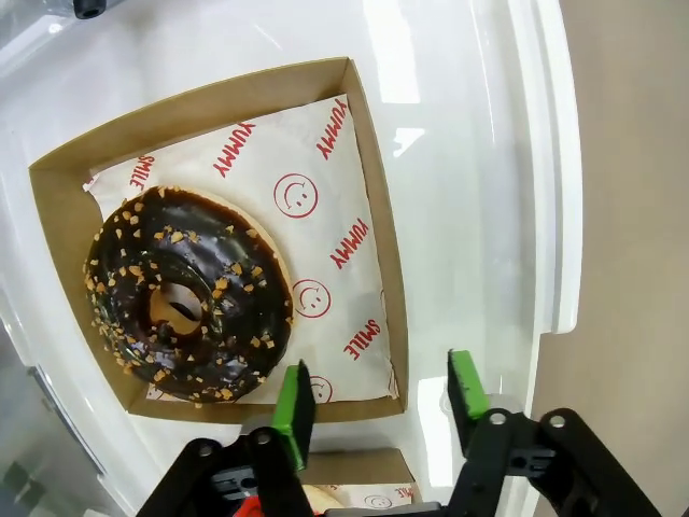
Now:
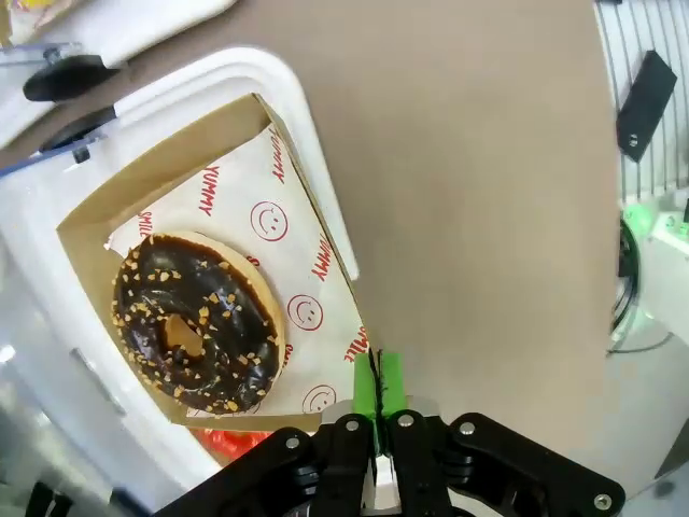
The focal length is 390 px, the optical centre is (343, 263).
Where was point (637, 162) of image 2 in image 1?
out of view
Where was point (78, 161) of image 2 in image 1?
[77, 7]
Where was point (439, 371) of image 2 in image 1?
hidden
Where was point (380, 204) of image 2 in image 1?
[609, 209]
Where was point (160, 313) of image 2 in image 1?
moved
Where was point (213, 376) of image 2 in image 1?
moved
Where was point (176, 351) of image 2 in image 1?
moved
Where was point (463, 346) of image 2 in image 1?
[624, 433]
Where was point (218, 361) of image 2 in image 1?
moved
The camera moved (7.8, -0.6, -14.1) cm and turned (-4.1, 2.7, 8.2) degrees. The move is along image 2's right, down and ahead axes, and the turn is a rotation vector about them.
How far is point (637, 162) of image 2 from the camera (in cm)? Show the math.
In image 1: out of view, so can't triangulate
Estimated depth ≈ 39.8 cm
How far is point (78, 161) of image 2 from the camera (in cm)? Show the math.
In image 1: (77, 7)
Lens distortion: too large to triangulate
Estimated depth ≈ 21.6 cm
